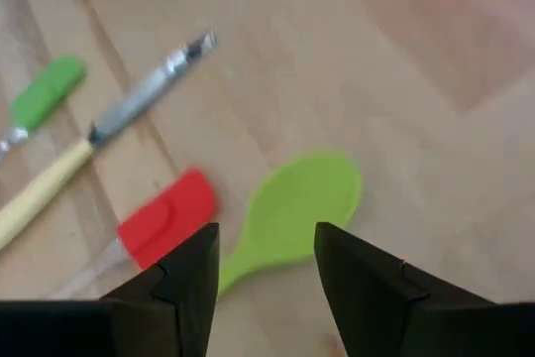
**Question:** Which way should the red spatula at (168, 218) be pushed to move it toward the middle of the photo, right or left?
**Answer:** right

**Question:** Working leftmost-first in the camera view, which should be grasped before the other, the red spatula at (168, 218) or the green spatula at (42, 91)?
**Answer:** the green spatula

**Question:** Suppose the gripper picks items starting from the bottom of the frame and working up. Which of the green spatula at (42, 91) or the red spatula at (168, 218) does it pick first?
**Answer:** the red spatula

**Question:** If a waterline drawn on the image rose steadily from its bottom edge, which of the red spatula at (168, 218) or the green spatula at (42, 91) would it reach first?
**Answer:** the red spatula

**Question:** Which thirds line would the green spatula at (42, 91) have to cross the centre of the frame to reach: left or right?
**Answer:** right

